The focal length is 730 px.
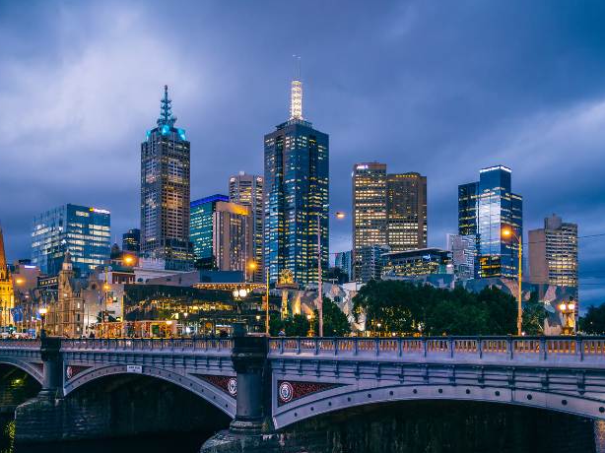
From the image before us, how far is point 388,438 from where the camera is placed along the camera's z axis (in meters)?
45.3

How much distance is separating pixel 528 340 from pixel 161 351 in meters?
30.6

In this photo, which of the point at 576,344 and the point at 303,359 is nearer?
the point at 576,344

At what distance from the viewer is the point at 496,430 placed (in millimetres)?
50440

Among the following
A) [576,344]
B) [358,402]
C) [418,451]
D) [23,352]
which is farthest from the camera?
[23,352]

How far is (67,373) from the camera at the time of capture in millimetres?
67184

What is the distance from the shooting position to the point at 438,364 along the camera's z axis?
33469 millimetres

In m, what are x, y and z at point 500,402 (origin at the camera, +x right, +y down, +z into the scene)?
(8.48, 7.57, 31.16)

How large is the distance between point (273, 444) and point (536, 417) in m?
21.3

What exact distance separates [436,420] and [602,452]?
1873cm

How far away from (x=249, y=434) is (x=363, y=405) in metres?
7.36

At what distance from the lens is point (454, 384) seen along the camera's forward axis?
108 feet

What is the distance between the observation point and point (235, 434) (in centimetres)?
4188

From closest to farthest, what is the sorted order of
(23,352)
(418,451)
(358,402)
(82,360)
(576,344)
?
(576,344) < (358,402) < (418,451) < (82,360) < (23,352)

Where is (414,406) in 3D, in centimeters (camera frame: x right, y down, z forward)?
(675, 1088, 4371)

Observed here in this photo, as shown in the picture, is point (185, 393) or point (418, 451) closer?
point (418, 451)

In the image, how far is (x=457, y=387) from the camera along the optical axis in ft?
108

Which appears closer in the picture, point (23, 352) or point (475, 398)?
point (475, 398)

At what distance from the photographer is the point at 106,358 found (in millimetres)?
60885

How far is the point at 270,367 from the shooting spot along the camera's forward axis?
144ft

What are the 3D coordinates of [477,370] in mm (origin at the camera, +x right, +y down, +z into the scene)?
(7688, 6364, 31925)

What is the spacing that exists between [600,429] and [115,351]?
1787 inches

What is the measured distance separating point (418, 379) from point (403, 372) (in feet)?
2.67
